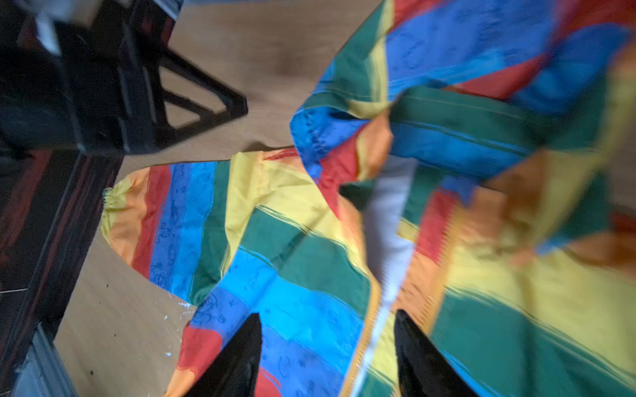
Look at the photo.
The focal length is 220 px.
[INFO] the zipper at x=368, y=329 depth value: 20.6 cm
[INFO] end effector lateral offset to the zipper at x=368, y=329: Right: 4.5 cm
